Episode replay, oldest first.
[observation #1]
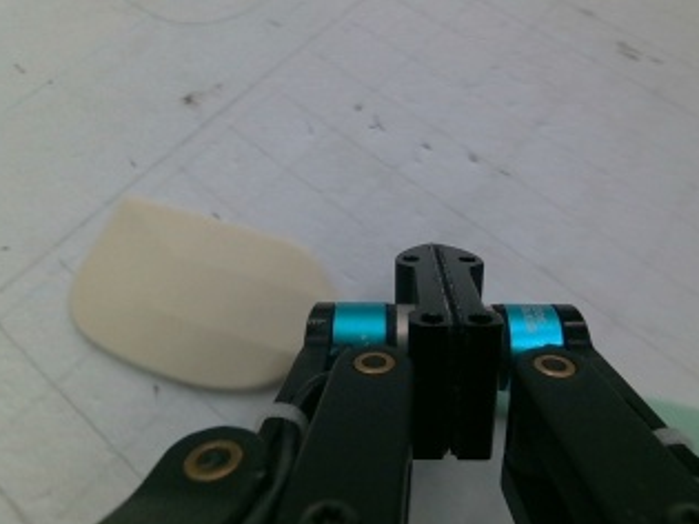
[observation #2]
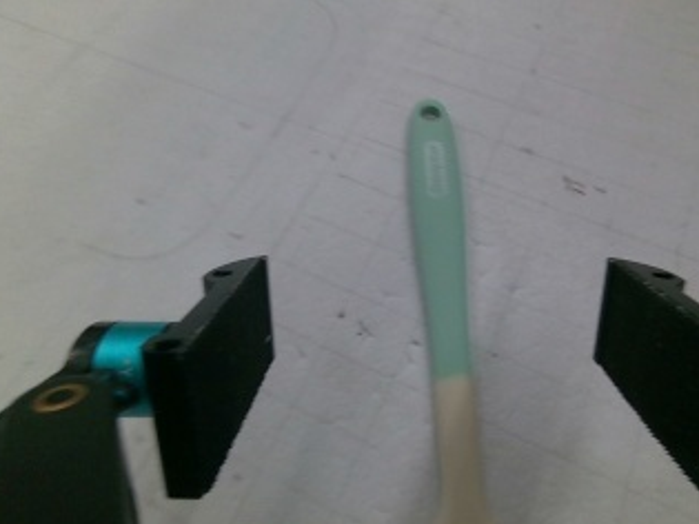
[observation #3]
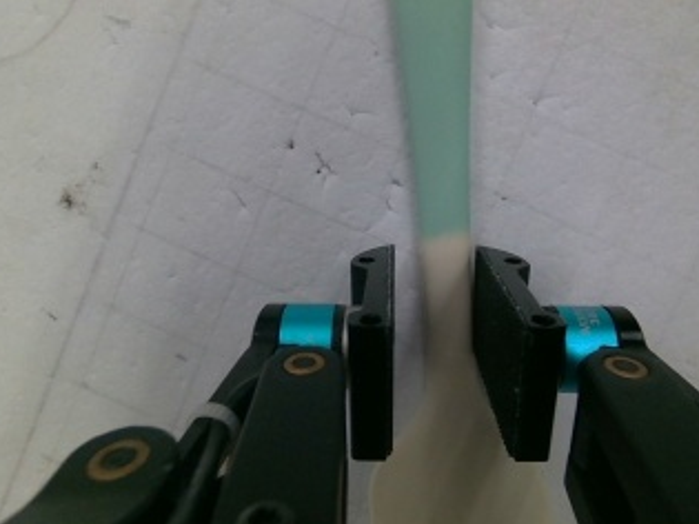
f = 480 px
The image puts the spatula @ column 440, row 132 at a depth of 11cm.
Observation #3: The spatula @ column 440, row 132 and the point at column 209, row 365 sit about 8cm from each other.
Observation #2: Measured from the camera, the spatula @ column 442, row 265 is 16cm away.
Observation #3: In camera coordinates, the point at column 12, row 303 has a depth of 12cm.
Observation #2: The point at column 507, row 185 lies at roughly 17cm from the camera.
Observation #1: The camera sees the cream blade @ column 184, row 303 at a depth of 13cm.
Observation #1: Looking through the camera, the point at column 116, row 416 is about 11cm away.
